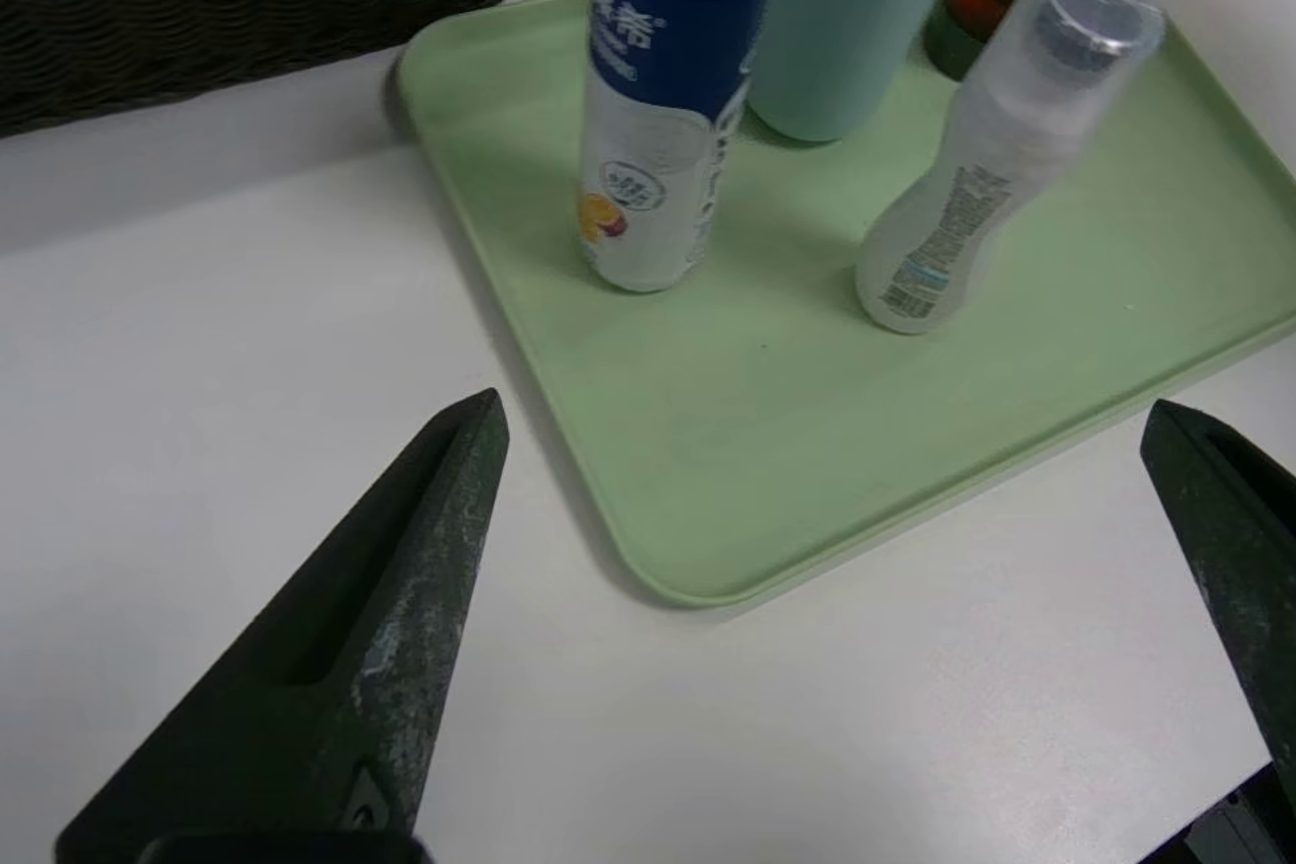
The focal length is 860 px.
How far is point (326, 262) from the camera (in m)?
0.316
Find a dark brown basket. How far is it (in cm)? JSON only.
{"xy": [44, 41], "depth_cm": 27.3}
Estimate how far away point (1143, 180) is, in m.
0.419
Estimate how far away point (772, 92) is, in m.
0.357
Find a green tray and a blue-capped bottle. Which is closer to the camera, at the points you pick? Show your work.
Green tray: at (777, 428), depth ≈ 32.8 cm
Blue-capped bottle: at (677, 12), depth ≈ 21.5 cm
Depths: 21.5 < 32.8
Closer: blue-capped bottle
